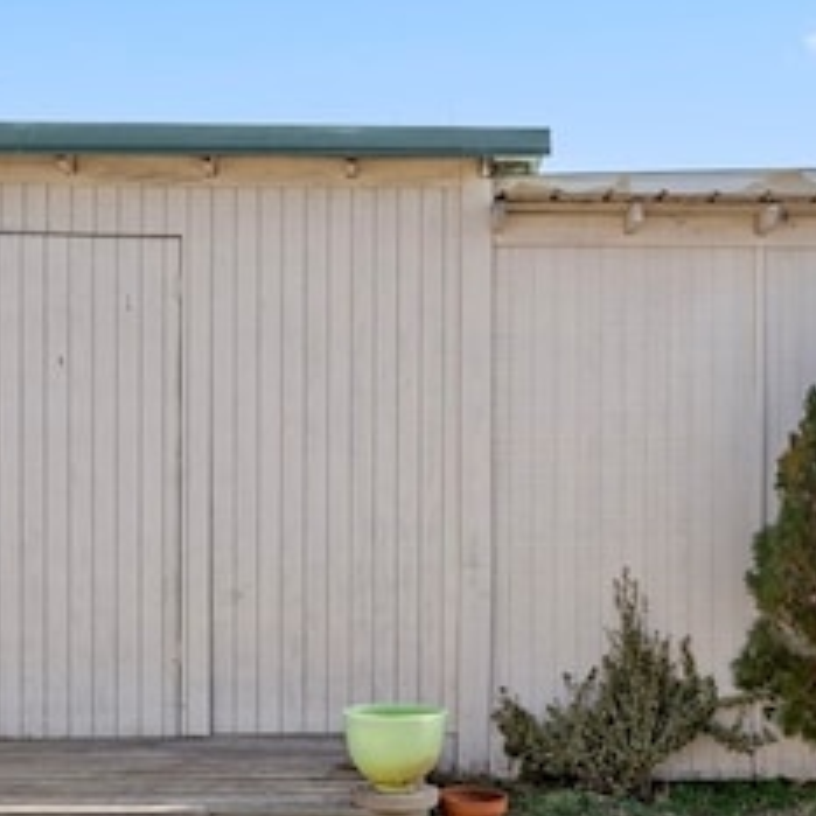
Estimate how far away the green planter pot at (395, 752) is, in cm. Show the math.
Endpoints: (344, 743), (444, 743)
Physical span ≈ 32.7 cm
Span in pixels = 444 − 344 = 100 px
Focal length ≈ 1300 px
Depth = focal length × physical span ÷ span in pixels = 1300 × 32.7 ÷ 100 = 425.1 cm
